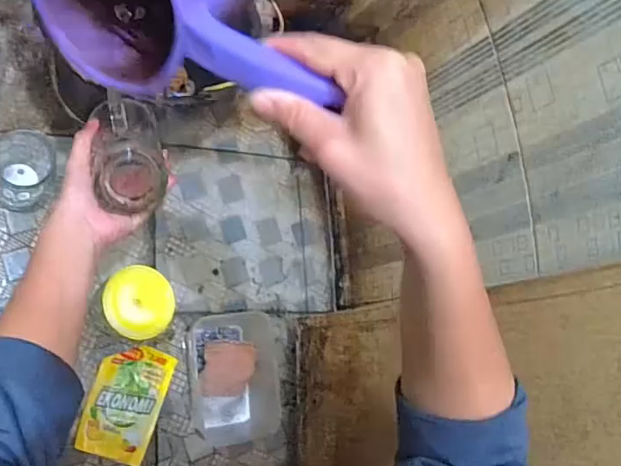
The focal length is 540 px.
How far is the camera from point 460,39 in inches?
25.67

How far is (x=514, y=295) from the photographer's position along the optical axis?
0.46m

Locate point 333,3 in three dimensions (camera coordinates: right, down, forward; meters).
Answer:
(0.062, -0.389, 0.870)

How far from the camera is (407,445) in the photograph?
346mm

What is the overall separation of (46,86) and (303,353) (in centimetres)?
54.3

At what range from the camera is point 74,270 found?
39.7 cm

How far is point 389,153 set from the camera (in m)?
0.24

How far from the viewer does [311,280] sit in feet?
2.83

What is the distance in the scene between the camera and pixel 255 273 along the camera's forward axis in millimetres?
811

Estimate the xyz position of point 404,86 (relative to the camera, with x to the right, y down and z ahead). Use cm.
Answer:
(4.7, -6.6, 24.2)

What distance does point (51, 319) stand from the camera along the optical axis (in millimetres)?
359

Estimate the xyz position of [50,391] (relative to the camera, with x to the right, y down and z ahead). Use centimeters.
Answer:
(-17.7, 11.4, 33.2)

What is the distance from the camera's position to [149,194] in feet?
1.57
